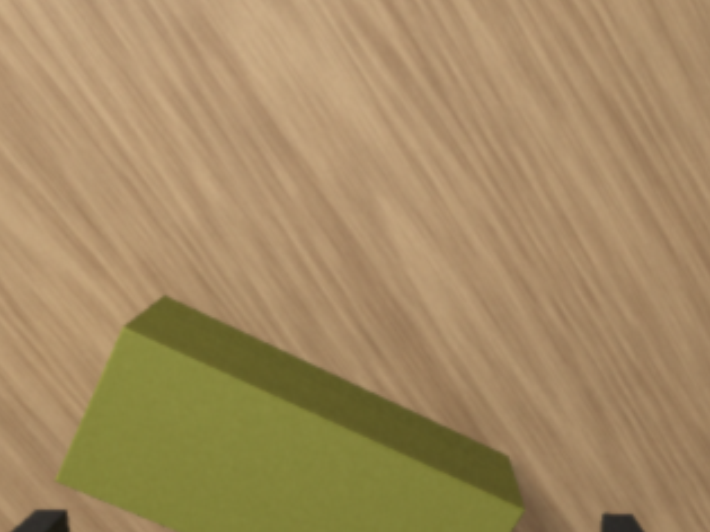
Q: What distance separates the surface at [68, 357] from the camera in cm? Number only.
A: 22.2
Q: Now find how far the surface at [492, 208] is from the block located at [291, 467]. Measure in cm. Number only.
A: 9.9
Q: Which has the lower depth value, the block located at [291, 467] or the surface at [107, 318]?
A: block located at [291, 467]
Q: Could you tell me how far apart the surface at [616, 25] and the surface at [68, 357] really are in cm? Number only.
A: 20.1
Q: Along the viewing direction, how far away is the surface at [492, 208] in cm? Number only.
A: 20.1
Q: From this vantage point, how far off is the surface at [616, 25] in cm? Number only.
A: 18.6
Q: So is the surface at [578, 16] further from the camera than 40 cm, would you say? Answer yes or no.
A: no
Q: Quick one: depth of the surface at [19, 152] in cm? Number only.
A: 20.8
